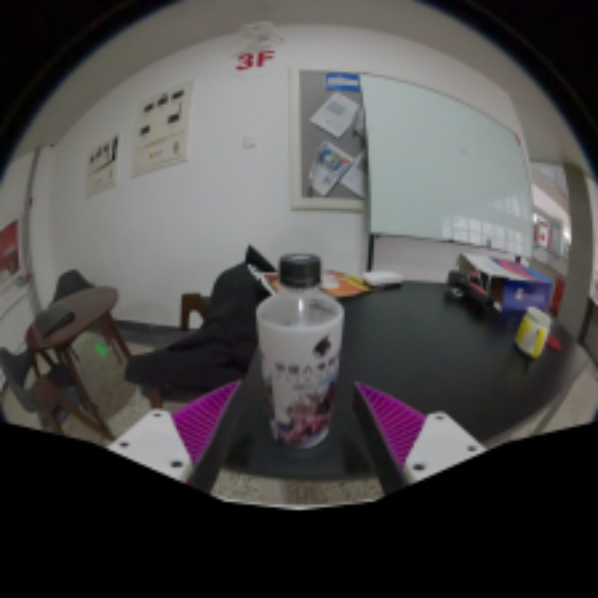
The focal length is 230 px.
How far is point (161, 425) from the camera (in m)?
0.082
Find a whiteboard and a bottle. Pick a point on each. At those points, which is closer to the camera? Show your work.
Whiteboard: at (441, 169), depth ~ 82.2 cm
Bottle: at (300, 329), depth ~ 14.8 cm
Comparison: 14.8 < 82.2
Closer: bottle
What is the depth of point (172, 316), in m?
1.715
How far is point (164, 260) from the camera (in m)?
1.531
